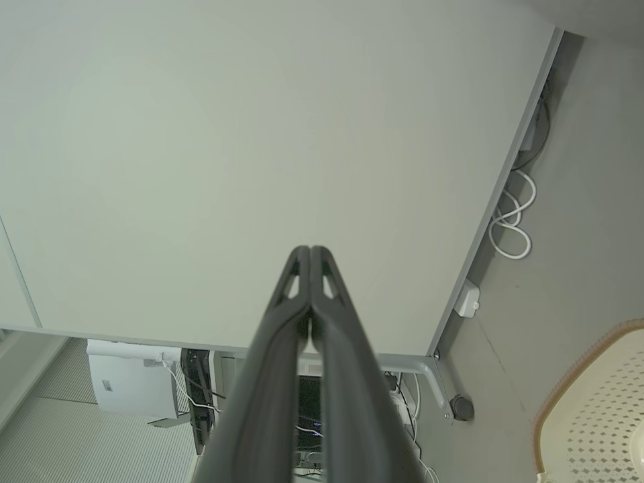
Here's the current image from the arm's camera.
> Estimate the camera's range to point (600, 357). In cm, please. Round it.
38 cm
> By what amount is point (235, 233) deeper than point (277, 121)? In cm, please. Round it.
13 cm
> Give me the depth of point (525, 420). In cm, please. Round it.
68 cm
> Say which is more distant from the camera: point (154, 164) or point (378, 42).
Point (154, 164)
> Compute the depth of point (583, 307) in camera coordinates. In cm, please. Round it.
58 cm
